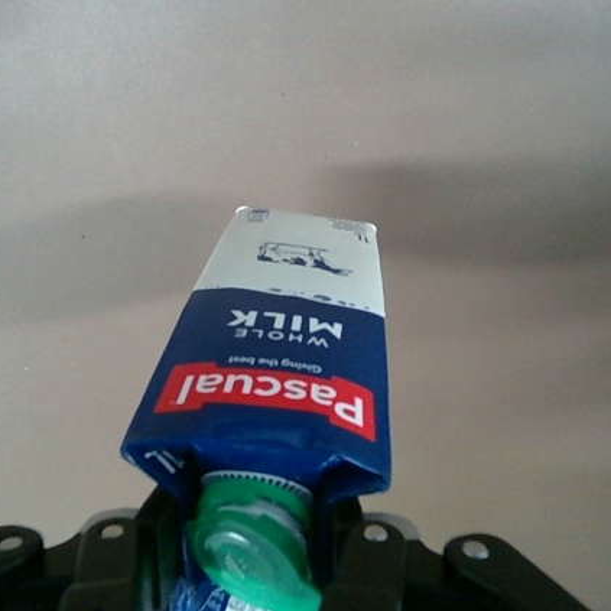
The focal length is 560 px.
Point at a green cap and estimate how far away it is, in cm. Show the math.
Pixel: (252, 546)
Endpoints: (241, 598), (285, 480)
Apparent size = √((285 - 241)² + (598 - 480)²) = 126 px
True size ≈ 3.1 cm
Distance from the camera = focal length × true size / apparent size = 560 × 3.1 / 126 = 13.8 cm
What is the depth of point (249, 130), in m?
0.437
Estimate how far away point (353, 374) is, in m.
0.154
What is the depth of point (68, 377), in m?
0.542
